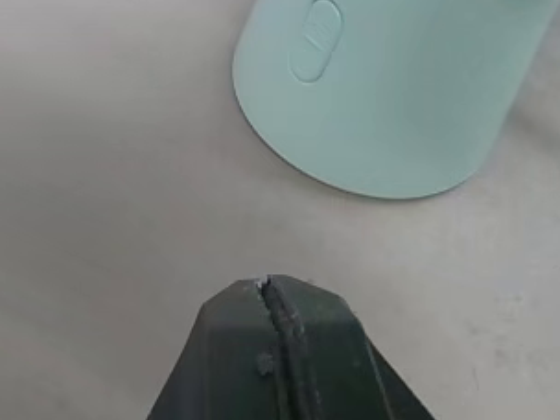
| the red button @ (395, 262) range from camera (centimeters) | red button not found |
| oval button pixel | (317, 35) |
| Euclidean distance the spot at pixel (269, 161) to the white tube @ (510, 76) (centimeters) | not in the image |
